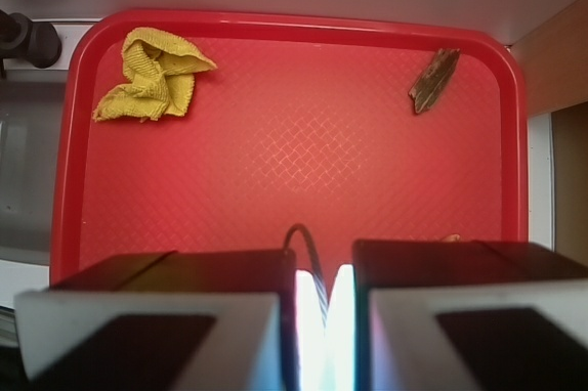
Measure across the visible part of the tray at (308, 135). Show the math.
Real span ~ 42.0 cm
Edge pixels: (60, 145), (527, 154)
Span in pixels = sqrt((527 - 60)**2 + (154 - 145)**2) = 467 px
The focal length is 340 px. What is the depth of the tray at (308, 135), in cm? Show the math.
Depth = focal length * real span / span in pixels = 340 * 42.0 / 467 = 30.6 cm
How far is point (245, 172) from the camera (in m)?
0.30
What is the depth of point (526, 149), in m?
0.31
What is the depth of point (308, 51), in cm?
31.7
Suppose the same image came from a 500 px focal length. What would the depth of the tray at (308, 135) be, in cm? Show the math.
Depth = focal length * real span / span in pixels = 500 * 42.0 / 467 = 45.0 cm
